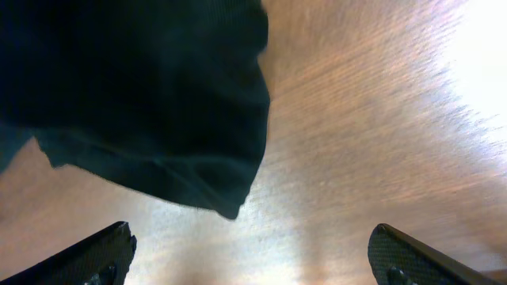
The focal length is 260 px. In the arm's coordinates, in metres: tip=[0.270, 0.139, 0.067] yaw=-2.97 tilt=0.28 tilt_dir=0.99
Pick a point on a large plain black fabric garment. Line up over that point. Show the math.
Large plain black fabric garment: at (135, 90)
Going straight down, the gripper lands at: (276, 125)
Error right in the picture ~ -0.082 m
Error up in the picture ~ 0.021 m
Picture right, in the arm's axes = (cos(yaw), sin(yaw)) = (cos(-2.97), sin(-2.97)) = (-0.985, -0.171)
Picture up, in the arm's axes = (-sin(yaw), cos(yaw)) = (0.171, -0.985)
Move = error right * picture right + error up * picture up = -0.082 * (-0.985, -0.171) + 0.021 * (0.171, -0.985) = (0.084, -0.007) m
New position = tip + move = (0.270, 0.139) + (0.084, -0.007) = (0.354, 0.132) m
Distance to move = sqrt(0.084**2 + (-0.007)**2) = 0.084 m
Lined up to begin with (within 0.02 m)? 0.084 >= 0.02, so no
